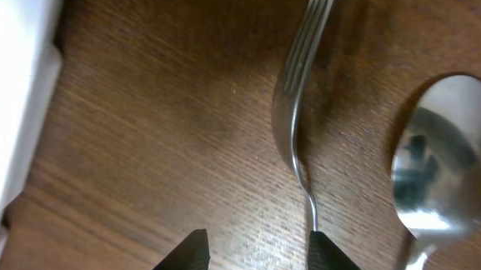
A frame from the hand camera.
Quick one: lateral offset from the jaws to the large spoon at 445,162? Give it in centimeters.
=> right 8
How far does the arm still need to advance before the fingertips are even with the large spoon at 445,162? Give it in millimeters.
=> 29
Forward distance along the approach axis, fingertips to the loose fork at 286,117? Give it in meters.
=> 0.03
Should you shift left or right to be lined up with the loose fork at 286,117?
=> right
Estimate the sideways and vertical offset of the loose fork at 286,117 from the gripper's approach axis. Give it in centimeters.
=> right 1, then up 4
